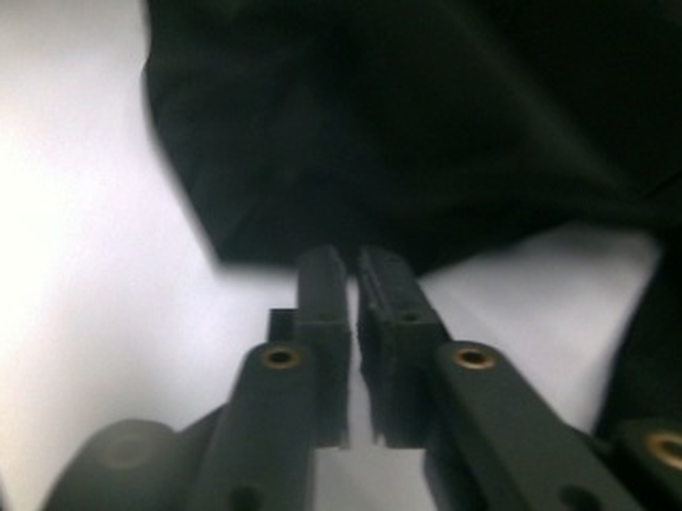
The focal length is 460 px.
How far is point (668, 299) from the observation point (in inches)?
5.71

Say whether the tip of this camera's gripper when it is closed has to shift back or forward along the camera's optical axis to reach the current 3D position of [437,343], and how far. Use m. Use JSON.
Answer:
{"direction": "back", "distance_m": 0.037}

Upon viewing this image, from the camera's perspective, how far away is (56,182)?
15.6 cm

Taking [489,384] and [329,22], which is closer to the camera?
[489,384]

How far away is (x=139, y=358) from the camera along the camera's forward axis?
5.11 inches

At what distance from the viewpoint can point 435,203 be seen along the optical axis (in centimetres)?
14.2

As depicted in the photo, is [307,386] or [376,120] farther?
[376,120]

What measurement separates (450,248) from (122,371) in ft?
0.337

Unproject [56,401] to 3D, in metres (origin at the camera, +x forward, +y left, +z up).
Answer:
(0.122, 0.079, -0.041)

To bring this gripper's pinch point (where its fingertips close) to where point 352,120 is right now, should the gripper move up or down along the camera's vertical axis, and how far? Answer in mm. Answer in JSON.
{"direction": "up", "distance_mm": 54}

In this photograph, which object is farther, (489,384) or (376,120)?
(376,120)

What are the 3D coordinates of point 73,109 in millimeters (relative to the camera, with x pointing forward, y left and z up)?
(173, 104, 57)

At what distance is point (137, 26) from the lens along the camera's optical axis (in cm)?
19.6

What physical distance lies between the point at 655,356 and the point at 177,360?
0.129 meters

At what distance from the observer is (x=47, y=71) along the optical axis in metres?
0.182

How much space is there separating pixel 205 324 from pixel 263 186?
4.7cm

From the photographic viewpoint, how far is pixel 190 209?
0.142 metres

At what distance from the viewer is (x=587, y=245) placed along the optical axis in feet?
0.496

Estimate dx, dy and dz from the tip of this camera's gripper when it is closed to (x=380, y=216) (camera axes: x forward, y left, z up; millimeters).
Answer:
(30, -11, 18)

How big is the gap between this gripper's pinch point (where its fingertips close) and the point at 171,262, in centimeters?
5.6

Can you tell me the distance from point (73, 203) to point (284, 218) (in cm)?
7.7

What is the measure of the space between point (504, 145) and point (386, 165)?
37 mm

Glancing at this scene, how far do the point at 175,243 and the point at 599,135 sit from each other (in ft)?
0.517

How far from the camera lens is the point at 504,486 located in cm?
4.9

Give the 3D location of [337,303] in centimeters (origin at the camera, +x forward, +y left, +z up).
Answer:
(8.2, 0.1, -0.8)
